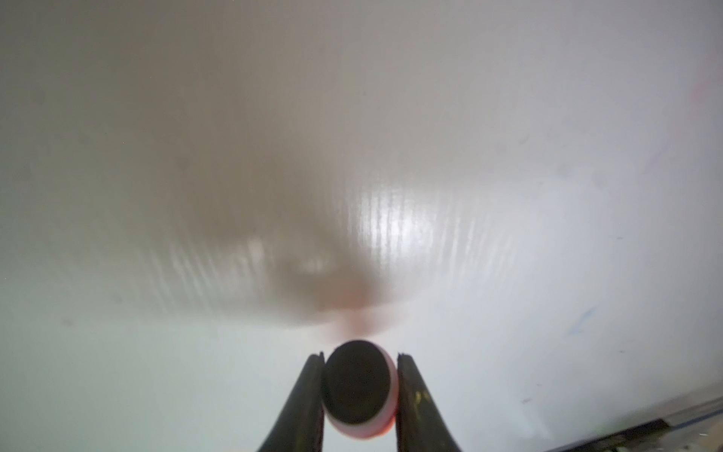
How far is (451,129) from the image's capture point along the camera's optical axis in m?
0.07

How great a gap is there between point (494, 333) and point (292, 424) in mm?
117

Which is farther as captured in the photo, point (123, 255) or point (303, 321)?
point (303, 321)

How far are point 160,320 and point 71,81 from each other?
7.0 centimetres

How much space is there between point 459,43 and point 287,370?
13.3cm

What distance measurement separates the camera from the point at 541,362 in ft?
0.55

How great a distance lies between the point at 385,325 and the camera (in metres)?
0.12

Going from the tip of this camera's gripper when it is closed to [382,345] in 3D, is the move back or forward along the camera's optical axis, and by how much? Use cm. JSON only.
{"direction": "forward", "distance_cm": 2.8}

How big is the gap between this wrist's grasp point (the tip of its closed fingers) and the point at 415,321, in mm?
36

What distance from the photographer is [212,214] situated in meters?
0.07

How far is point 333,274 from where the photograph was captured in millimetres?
95

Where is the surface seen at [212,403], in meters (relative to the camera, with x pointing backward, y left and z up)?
(-0.117, 0.069, -0.078)

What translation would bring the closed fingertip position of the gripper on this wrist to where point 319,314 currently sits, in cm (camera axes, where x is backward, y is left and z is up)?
(-0.9, 1.7, 1.6)

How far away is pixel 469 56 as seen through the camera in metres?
0.07

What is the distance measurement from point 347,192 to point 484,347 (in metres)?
0.12

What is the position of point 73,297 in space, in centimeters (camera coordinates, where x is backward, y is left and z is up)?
(-7.7, 8.8, -2.1)

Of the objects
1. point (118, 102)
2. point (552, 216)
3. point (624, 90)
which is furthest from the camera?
point (552, 216)

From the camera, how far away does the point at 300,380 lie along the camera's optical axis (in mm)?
79

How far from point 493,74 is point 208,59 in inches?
2.84

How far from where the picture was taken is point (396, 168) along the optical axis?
78mm

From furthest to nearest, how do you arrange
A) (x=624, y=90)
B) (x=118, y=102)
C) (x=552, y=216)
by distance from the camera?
(x=552, y=216) > (x=624, y=90) > (x=118, y=102)

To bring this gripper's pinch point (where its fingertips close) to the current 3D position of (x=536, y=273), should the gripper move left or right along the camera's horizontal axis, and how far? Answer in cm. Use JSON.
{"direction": "right", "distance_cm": 8.3}

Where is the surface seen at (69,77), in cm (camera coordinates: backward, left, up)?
(-5.3, 6.2, 2.9)

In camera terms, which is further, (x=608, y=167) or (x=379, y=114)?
(x=608, y=167)

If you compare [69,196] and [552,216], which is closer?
[69,196]

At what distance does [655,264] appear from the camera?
0.450 feet

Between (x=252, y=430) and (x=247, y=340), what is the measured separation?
7.0 centimetres
